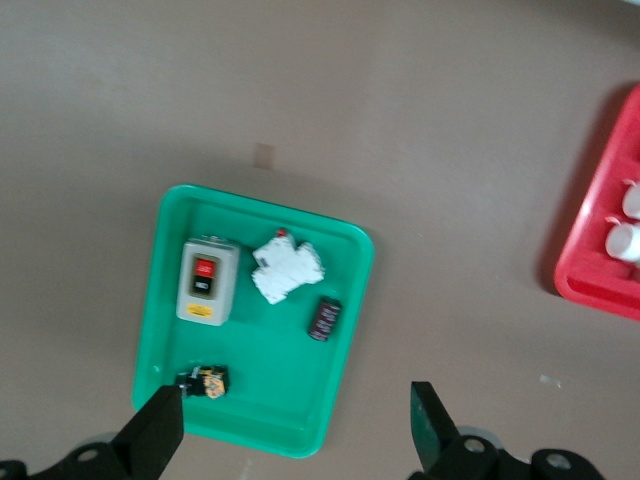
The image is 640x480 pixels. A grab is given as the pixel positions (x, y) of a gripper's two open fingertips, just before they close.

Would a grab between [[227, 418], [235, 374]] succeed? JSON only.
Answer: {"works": false, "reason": "slips"}

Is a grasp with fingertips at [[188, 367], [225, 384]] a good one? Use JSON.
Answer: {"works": false, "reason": "too_narrow"}

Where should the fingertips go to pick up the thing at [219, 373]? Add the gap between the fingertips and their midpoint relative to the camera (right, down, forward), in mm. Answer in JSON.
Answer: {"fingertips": [[204, 397], [212, 353]], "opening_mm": 70, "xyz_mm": [-159, 181, 532]}

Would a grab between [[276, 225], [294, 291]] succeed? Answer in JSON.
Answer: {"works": true}

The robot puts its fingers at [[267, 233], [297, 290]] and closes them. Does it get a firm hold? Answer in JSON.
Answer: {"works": true}

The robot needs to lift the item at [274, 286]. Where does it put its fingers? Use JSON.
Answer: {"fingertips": [[263, 237], [305, 285]]}

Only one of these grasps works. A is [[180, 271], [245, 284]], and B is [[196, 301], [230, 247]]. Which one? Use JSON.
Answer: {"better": "A", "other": "too_narrow"}

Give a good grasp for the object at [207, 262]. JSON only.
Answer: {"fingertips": [[179, 268], [244, 289]]}

